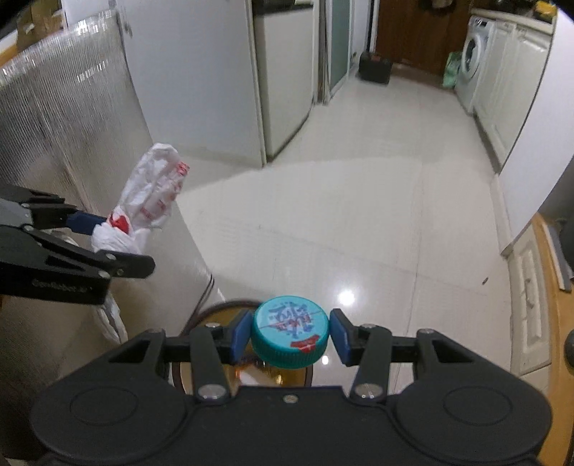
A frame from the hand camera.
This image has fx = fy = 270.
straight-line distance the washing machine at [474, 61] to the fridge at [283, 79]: 1560 mm
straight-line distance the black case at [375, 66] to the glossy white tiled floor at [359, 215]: 1497 mm
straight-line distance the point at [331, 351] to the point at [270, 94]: 889 mm
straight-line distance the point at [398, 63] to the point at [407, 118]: 1253 mm
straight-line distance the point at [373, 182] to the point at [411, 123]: 682 mm
